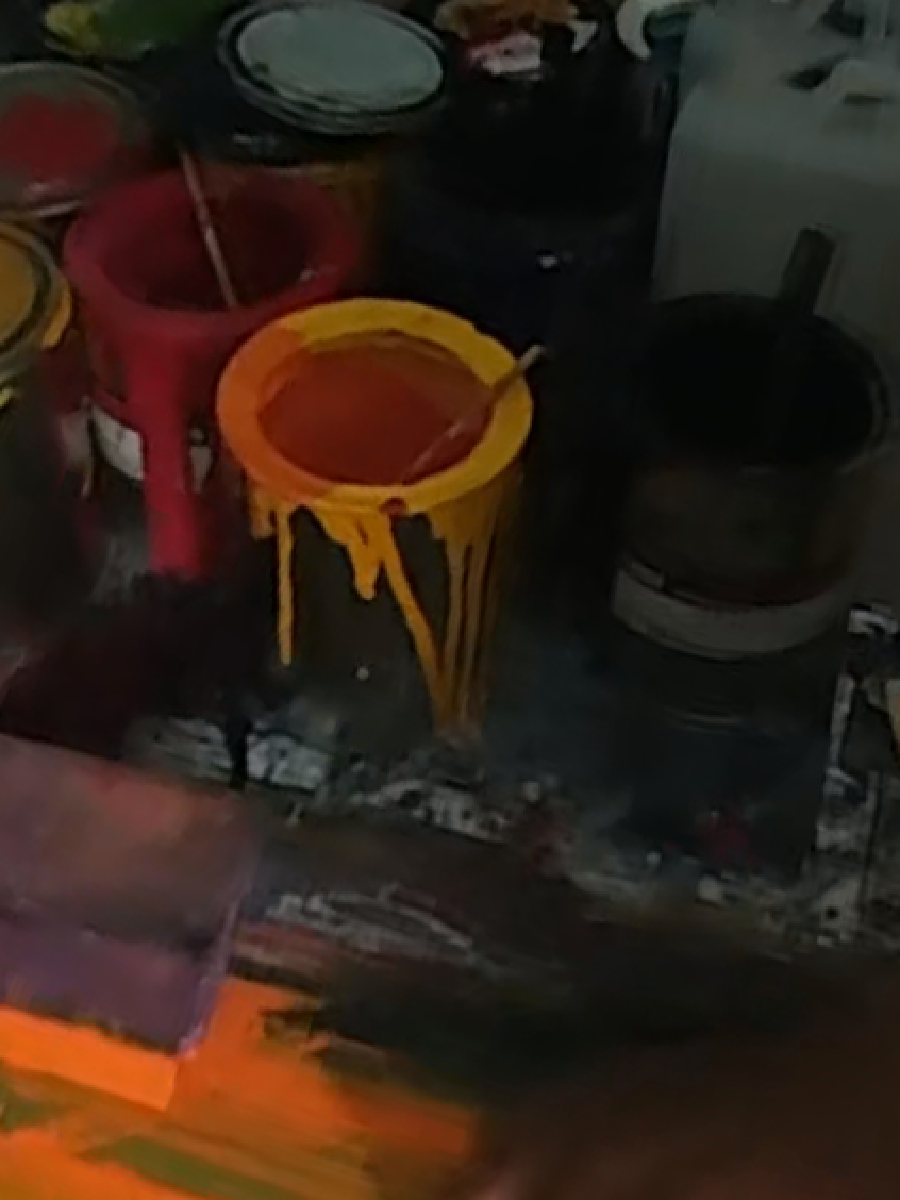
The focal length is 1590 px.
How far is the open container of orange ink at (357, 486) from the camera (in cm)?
62.0
